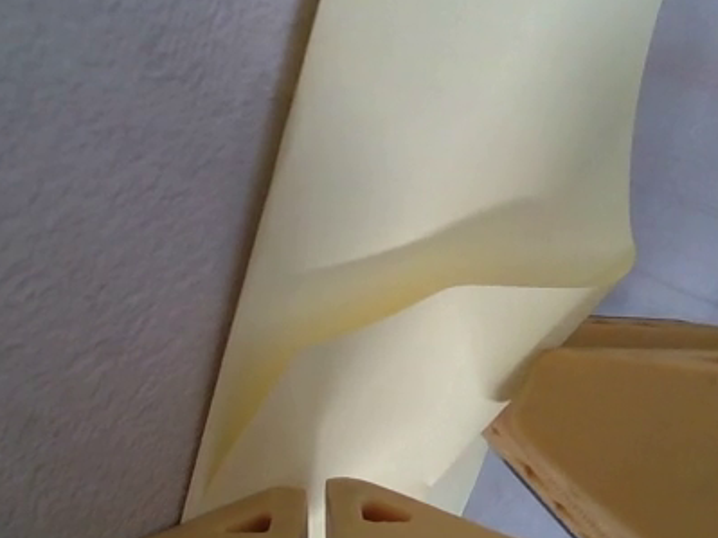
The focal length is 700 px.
Question: The spot at (475,89) and the spot at (128,256): which of them is farther from the lens?
Answer: The spot at (475,89)

Question: Am I right that the spot at (62,11) is closer to the camera than the spot at (378,463), or not? Reply YES or NO.
Answer: YES

Question: Depth reading at the spot at (605,387)? [inches]
Answer: 4.3 inches

Question: How far into the scene is the spot at (600,134), counting from the camera? [inches]
Answer: 5.3 inches

Question: 5 inches: is the spot at (341,385) farther than that from the camera? Reply YES or NO.
Answer: NO

Question: Distance, the spot at (600,134) to the spot at (378,463)? [inches]
Answer: 2.9 inches

Question: Could you tell me how far apart the spot at (128,256) and the spot at (605,387) really are? [inches]
Answer: 3.1 inches

Question: Between the spot at (62,11) and the spot at (341,385), what's the distance? [inches]
Answer: 2.4 inches

